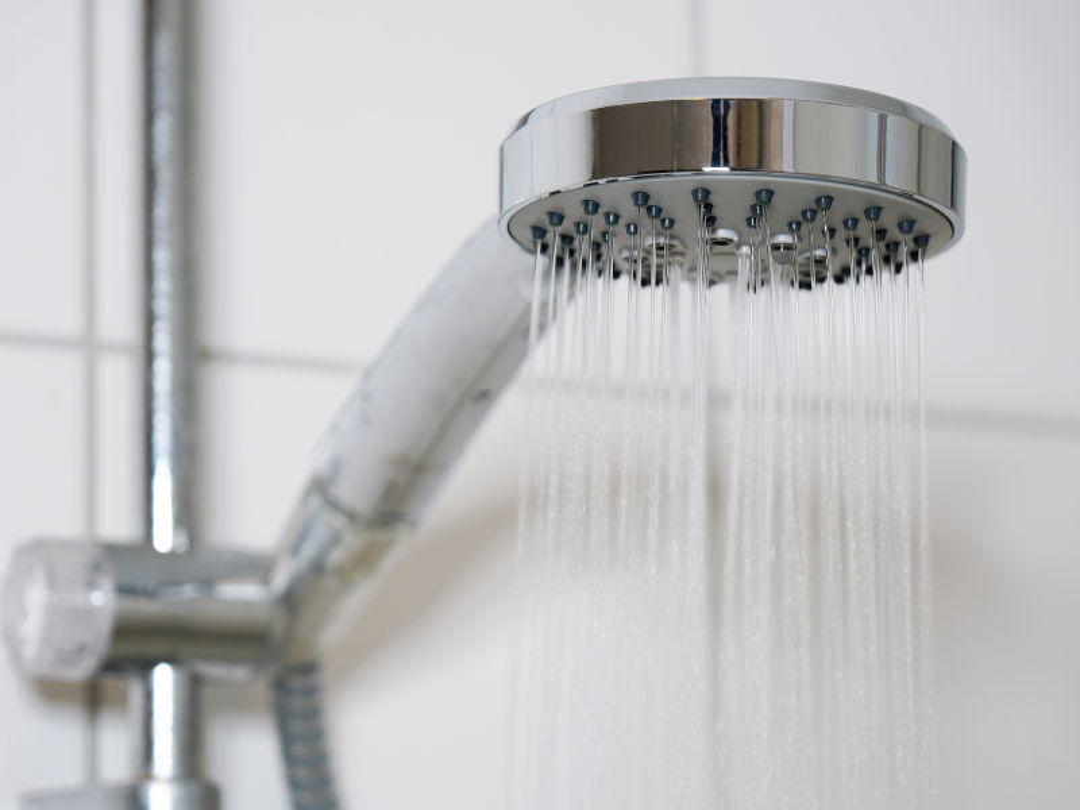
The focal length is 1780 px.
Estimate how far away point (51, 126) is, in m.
0.567
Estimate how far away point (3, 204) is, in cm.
55.8
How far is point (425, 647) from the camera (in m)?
0.610
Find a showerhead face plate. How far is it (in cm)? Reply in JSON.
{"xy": [735, 164], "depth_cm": 41.6}
